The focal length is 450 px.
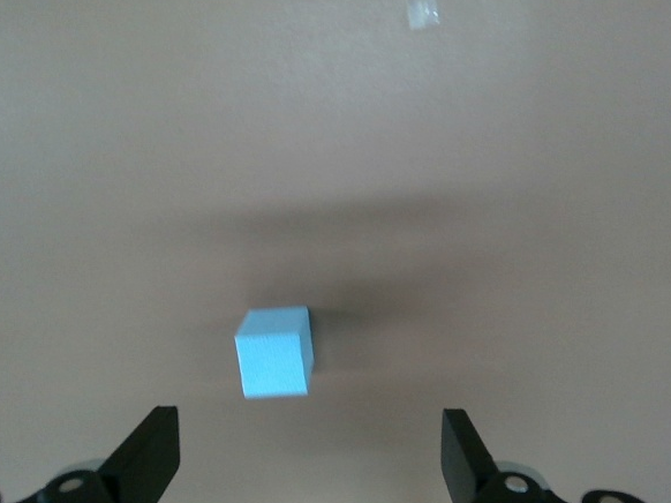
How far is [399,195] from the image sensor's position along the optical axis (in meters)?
0.407

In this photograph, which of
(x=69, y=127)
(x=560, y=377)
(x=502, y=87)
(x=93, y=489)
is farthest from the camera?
(x=560, y=377)

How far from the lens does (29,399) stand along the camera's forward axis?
1.616 feet

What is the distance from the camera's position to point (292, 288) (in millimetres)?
439

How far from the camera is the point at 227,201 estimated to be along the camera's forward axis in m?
0.417

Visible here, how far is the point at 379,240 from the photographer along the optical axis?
42.1cm

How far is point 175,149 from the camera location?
0.405 m

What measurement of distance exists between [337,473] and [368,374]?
0.133 metres

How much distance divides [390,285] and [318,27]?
0.238 m

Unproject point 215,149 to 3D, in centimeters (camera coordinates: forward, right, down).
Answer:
(40.4, -10.9, -9.2)

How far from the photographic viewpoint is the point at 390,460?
0.493 meters

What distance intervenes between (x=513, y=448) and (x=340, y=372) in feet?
0.682

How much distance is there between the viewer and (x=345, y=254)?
0.426 meters

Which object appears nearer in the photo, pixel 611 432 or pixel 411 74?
pixel 411 74

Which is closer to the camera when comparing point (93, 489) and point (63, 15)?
point (93, 489)

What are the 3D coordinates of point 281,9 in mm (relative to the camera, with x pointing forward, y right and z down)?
(367, -44, -200)

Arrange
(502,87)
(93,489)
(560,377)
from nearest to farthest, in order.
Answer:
(93,489)
(502,87)
(560,377)

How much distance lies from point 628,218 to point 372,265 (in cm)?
23.8

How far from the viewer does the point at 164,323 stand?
0.457 m

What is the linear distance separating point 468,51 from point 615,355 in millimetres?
329

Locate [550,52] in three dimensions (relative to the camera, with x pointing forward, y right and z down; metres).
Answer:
(0.366, 0.179, -0.166)

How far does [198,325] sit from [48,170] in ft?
0.666

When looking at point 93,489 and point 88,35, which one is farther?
point 88,35
